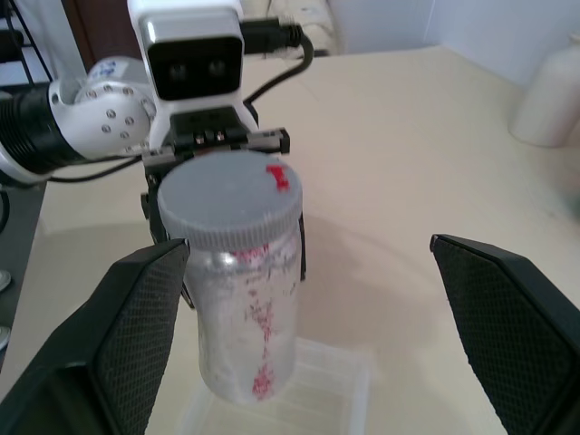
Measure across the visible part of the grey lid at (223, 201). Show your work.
Actual span ≈ 4.4 cm
Opposite edges: (159, 201), (301, 201)
Apparent span = 301 − 159 = 142 px
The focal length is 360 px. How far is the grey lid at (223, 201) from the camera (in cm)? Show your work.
Depth = focal length × actual span ÷ apparent span = 360 × 4.4 ÷ 142 = 11.2 cm
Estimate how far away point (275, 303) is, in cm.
12.3
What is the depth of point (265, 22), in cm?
17.2
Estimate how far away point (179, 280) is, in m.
0.098
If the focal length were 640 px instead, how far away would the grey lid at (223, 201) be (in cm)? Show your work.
Depth = focal length × actual span ÷ apparent span = 640 × 4.4 ÷ 142 = 19.8 cm
